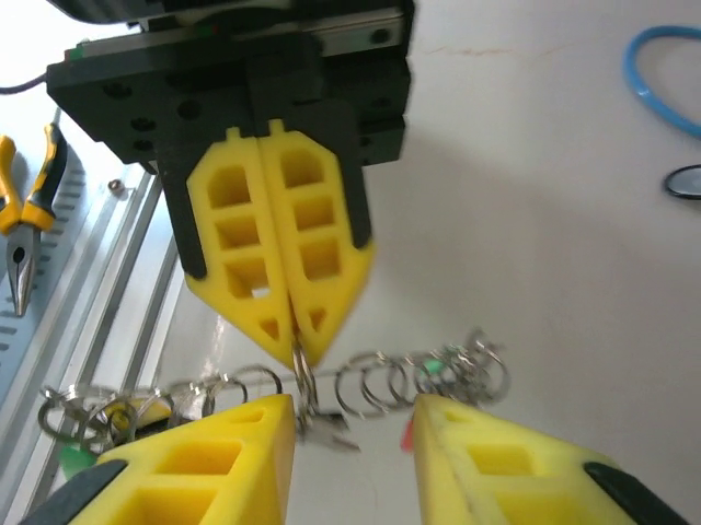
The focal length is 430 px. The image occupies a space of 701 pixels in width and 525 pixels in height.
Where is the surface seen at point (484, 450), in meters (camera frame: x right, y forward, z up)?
(0.022, 0.070, -0.031)

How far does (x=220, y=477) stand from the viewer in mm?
60

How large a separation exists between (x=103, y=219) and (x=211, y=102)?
250 mm

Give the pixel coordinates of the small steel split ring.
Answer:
[303,385]

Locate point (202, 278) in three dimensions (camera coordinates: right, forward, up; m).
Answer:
(-0.038, 0.112, -0.004)

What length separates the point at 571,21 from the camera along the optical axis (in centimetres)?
41.4

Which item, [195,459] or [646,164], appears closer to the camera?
[195,459]

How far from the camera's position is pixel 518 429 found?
0.073 meters

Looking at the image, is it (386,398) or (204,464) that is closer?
(204,464)

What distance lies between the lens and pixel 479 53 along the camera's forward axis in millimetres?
396

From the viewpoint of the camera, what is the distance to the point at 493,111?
364 mm

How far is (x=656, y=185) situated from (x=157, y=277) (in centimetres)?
38.0

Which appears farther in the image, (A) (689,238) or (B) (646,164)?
(B) (646,164)

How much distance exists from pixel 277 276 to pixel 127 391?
20.8cm

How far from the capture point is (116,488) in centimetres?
5.7

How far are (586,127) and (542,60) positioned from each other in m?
0.083

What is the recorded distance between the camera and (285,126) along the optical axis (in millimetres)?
113

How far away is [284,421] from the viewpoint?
0.082 meters
